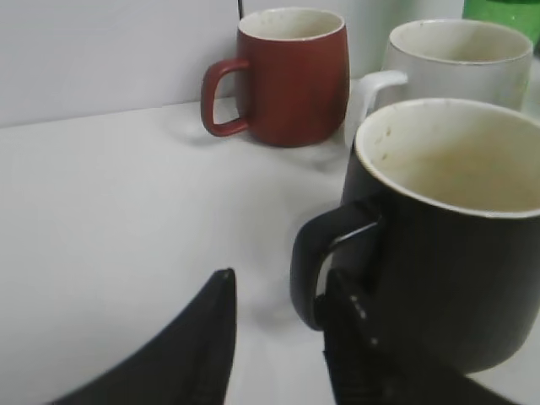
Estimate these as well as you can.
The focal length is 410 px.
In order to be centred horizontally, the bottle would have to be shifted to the left.
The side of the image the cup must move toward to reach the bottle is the right.
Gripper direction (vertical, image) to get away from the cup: down.
